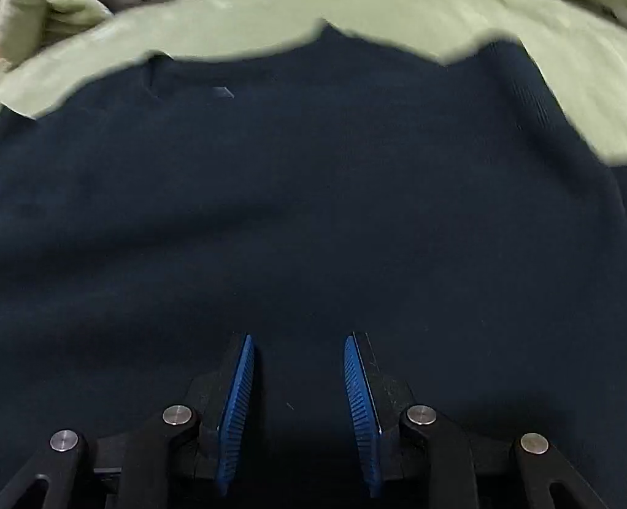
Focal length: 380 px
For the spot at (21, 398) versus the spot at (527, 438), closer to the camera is the spot at (527, 438).
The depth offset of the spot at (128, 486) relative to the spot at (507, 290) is -7.4 cm.
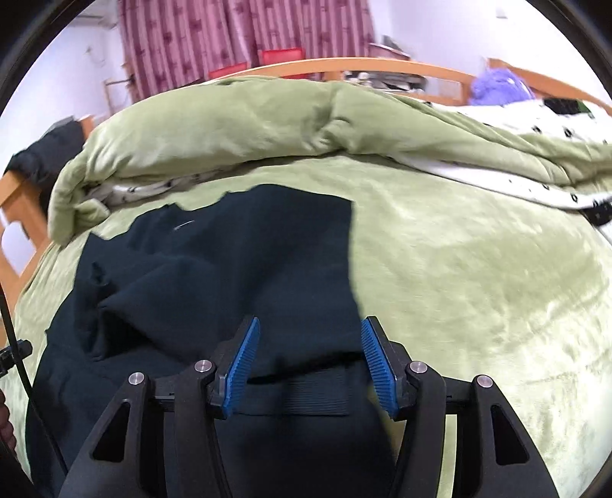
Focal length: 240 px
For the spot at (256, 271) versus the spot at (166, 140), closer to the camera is the spot at (256, 271).
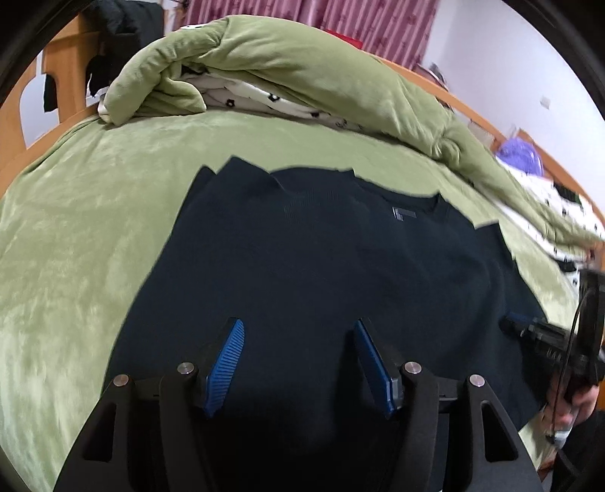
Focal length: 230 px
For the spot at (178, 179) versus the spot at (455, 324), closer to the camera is the spot at (455, 324).
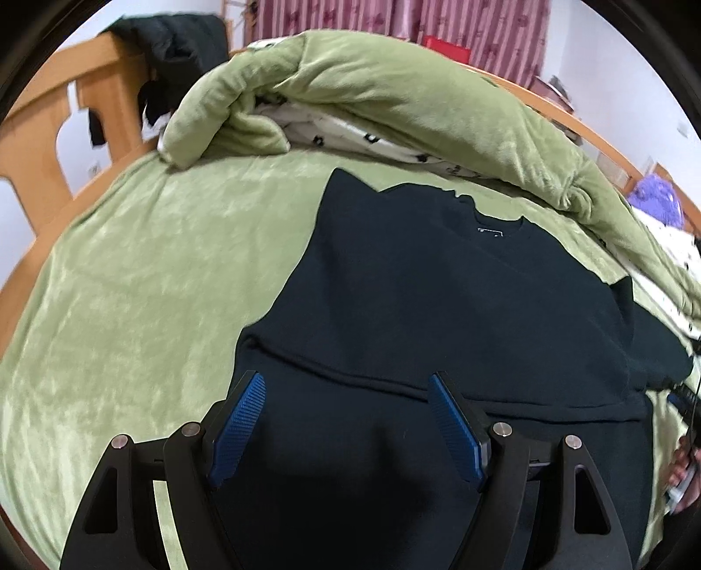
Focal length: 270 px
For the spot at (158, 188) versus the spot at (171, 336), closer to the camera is the spot at (171, 336).
